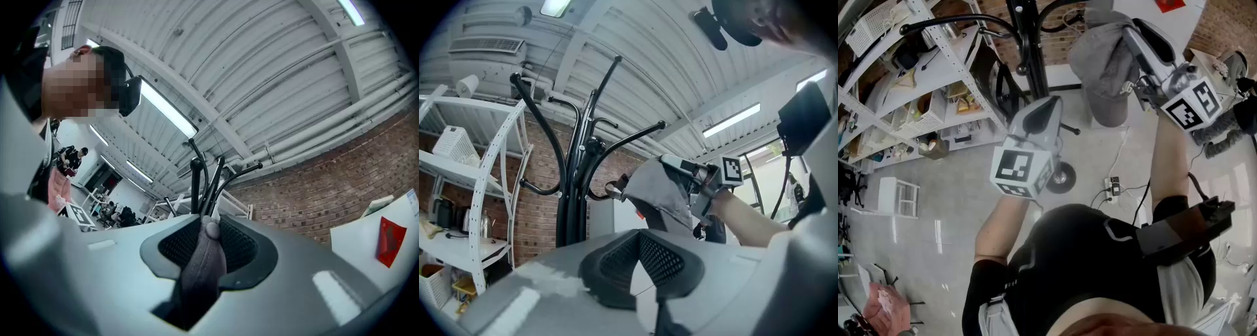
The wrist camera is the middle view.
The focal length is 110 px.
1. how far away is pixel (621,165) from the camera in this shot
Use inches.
Close to 67.6 in.
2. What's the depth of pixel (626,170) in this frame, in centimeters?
Pixel (626,170) sits about 173.8 cm away.
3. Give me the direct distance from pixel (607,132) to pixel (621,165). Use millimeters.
roughly 566 mm
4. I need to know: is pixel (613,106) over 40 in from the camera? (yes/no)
yes
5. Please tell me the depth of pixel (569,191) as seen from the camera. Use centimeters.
Depth: 16.5 cm.
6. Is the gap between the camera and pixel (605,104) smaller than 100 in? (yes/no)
yes
